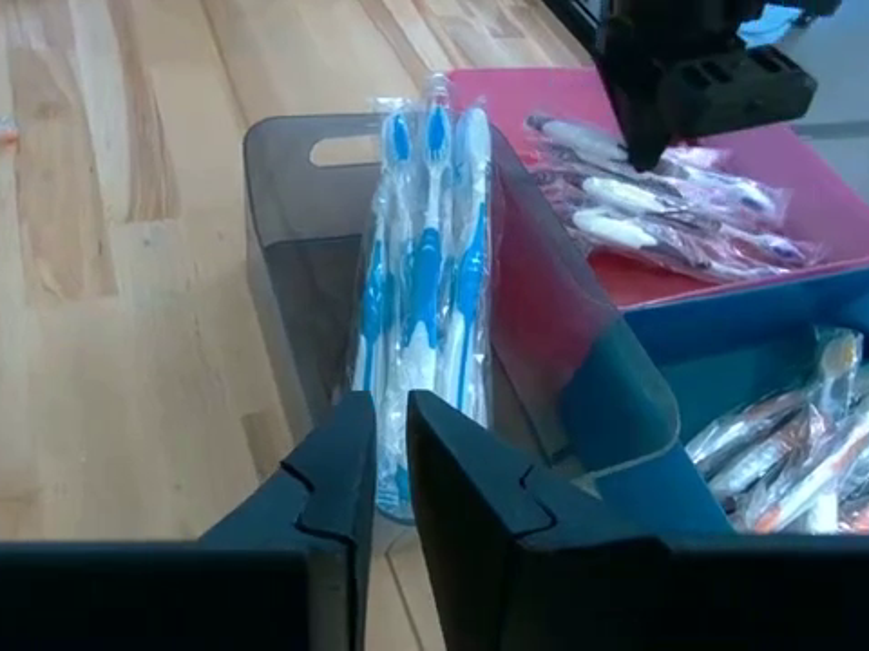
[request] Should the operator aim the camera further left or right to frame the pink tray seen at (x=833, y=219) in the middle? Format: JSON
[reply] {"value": "right"}
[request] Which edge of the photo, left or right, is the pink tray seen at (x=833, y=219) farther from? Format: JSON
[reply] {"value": "left"}
